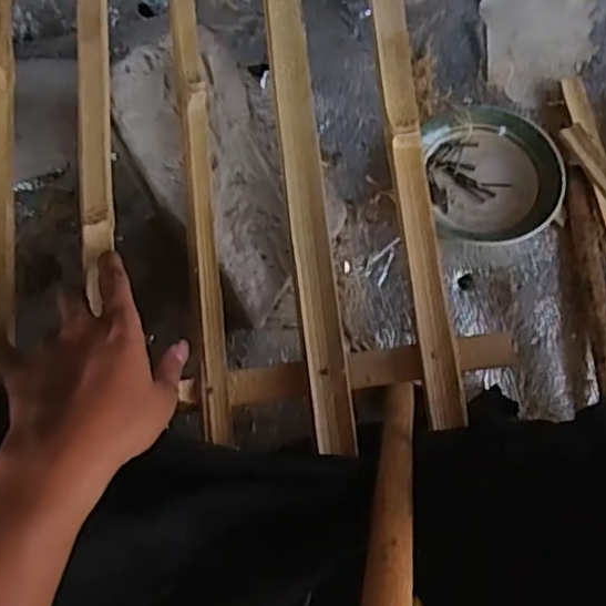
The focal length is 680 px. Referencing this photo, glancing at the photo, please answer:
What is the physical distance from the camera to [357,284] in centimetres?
57.5

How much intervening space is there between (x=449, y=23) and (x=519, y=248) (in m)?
0.238

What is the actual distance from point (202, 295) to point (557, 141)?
0.351m

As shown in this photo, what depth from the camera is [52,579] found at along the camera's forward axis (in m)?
0.307

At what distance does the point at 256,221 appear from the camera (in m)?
0.493

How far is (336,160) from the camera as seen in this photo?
611 millimetres

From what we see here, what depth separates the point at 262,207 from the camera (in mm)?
498

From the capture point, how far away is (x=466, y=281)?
586 millimetres

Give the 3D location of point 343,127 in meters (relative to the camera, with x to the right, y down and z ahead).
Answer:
(0.035, -0.155, 0.622)

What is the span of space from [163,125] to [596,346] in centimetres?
38.3

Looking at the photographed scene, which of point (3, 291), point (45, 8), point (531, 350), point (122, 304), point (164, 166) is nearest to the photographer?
point (122, 304)

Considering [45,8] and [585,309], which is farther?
[45,8]

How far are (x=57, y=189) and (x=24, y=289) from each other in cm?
9.5

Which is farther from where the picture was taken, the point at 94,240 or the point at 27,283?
the point at 27,283

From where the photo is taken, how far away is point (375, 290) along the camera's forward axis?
578 millimetres

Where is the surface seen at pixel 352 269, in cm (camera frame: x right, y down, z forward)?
(4.0, -2.7, 57.8)

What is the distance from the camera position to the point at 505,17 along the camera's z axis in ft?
2.214

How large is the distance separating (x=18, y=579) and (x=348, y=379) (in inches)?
9.30

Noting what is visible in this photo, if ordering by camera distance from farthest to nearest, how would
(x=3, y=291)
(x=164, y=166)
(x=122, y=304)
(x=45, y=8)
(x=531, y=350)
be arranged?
1. (x=45, y=8)
2. (x=531, y=350)
3. (x=164, y=166)
4. (x=3, y=291)
5. (x=122, y=304)

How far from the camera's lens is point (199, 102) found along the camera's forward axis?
49.8 centimetres

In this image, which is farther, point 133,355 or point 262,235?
point 262,235

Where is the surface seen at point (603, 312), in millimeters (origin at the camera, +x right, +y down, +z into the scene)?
(243, 10, 571)

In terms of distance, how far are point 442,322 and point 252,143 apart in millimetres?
194
